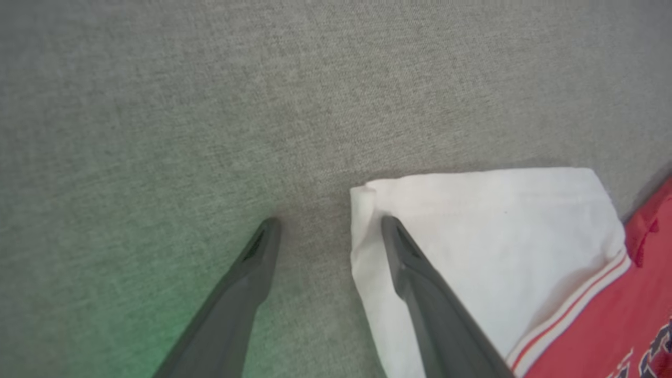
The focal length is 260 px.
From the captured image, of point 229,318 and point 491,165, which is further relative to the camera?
point 491,165

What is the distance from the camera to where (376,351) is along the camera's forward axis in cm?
12.0

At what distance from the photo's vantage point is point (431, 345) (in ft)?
0.201

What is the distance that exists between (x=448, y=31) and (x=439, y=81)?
0.098ft

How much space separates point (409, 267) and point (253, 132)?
0.077 metres

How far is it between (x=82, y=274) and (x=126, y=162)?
4.2 centimetres

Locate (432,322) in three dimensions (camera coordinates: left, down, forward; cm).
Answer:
(-2.4, 3.5, 6.4)

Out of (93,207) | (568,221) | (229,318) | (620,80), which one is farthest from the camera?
(620,80)

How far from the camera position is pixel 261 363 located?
104 millimetres

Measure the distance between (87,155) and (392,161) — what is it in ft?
0.394

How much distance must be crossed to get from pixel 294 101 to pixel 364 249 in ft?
0.236

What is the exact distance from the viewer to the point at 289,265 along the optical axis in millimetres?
107

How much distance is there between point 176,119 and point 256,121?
1.16 inches

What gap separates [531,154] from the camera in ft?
0.487

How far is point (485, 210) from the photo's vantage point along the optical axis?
13.3cm

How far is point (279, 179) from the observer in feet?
0.350

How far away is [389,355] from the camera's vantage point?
0.118 meters

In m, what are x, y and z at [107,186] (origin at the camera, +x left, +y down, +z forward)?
(0.082, 0.002, 0.090)

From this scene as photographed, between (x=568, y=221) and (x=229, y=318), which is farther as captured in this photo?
(x=568, y=221)

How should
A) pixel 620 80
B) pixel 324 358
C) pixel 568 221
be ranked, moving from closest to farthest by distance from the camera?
pixel 324 358 < pixel 568 221 < pixel 620 80

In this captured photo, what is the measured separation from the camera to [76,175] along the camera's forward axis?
0.288 ft

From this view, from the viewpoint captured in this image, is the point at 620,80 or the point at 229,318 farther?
the point at 620,80

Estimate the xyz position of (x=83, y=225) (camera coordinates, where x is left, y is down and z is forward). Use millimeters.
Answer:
(89, 16, 88)
